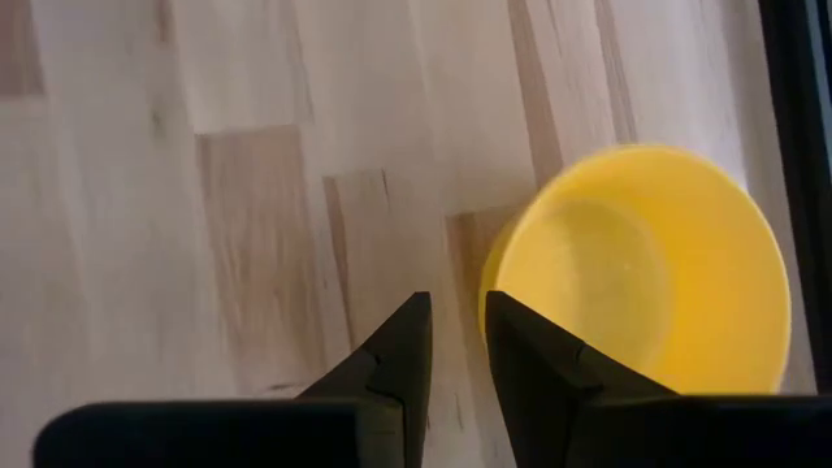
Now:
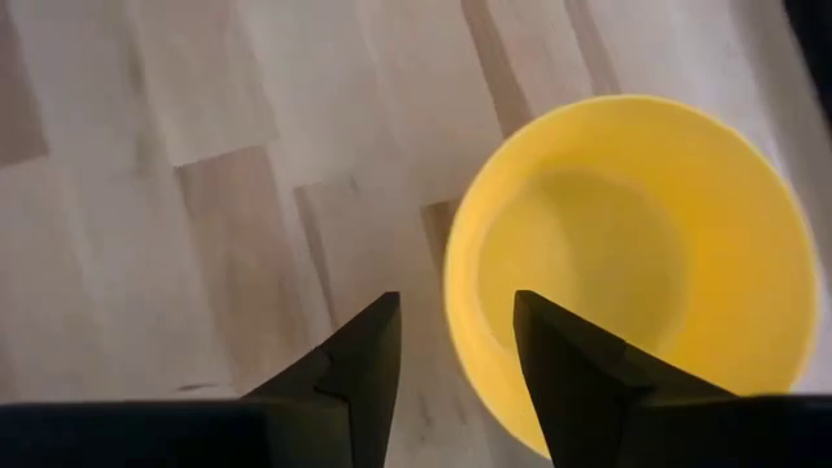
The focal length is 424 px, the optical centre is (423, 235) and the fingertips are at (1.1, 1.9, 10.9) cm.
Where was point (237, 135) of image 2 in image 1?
[268, 112]
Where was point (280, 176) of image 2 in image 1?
[310, 162]
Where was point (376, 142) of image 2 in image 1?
[412, 144]
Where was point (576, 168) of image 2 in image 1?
[594, 200]
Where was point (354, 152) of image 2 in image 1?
[388, 151]
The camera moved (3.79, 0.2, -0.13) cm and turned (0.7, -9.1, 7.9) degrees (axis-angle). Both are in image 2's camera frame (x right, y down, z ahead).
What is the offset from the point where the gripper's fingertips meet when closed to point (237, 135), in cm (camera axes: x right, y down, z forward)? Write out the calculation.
In image 1: (268, 112)
Lens distortion: small
With the camera's turn undone = (268, 112) rotated by (-0.7, 9.1, -7.9) degrees = (327, 140)
Parallax in x = 327 - 237 = 90 px
Pixels from centre = 327 - 423 = -96 px
Depth = (focal length * move right - pixels from centre * move ahead) / parallax = (424 * 3.79 - (-96) * (-0.13)) / 90 = (1606.96 - 12.48) / 90 = 1594.48 / 90 = 17.7 cm
Right of the camera = (x - centre x) * depth / focal length = (237 - 423) * 17.7 / 424 = -7.8 cm
Down from the camera = (y - centre y) * depth / focal length = (135 - 235) * 17.7 / 424 = -4.2 cm
From the fingertips = (right, down, depth) - fingertips = (-7.8, -4.2, 17.7) - (1.1, 1.9, 10.9) = (-8.9, -6.1, 6.8) cm
Between the fingers? no
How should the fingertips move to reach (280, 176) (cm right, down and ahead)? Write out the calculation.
In image 1: (310, 162)
Lens distortion: small
With the camera's turn undone = (310, 162) rotated by (-0.7, 9.1, -7.9) degrees = (371, 181)
Parallax in x = 371 - 280 = 91 px
Pixels from centre = 371 - 423 = -52 px
Depth = (focal length * move right - pixels from centre * move ahead) / parallax = (424 * 3.79 - (-52) * (-0.13)) / 91 = (1606.96 - 6.76) / 91 = 1600.2 / 91 = 17.6 cm
Right of the camera = (x - centre x) * depth / focal length = (280 - 423) * 17.6 / 424 = -5.9 cm
Down from the camera = (y - centre y) * depth / focal length = (176 - 235) * 17.6 / 424 = -2.4 cm
From the fingertips = (right, down, depth) - fingertips = (-5.9, -2.4, 17.6) - (1.1, 1.9, 10.9) = (-7.0, -4.3, 6.7) cm
Between the fingers? no
